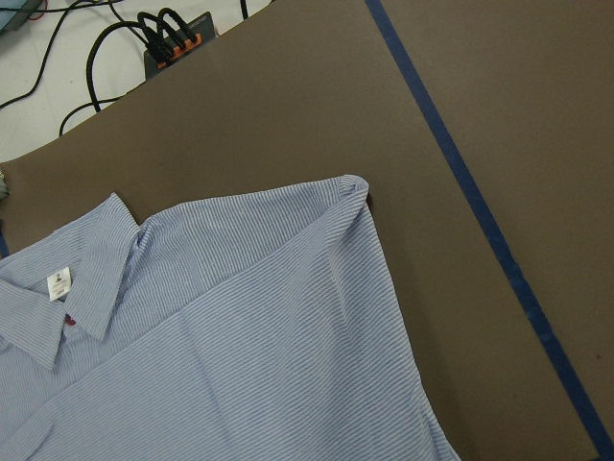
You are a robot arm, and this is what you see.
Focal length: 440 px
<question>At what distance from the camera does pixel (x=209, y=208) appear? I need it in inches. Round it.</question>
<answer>14</answer>
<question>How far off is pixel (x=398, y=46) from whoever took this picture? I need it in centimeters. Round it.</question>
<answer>34</answer>
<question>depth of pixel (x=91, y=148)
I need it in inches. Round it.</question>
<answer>16</answer>
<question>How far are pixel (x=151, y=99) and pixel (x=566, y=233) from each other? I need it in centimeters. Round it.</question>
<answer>35</answer>
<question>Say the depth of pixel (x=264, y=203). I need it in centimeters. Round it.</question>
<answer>35</answer>
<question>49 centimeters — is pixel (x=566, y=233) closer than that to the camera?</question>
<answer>yes</answer>
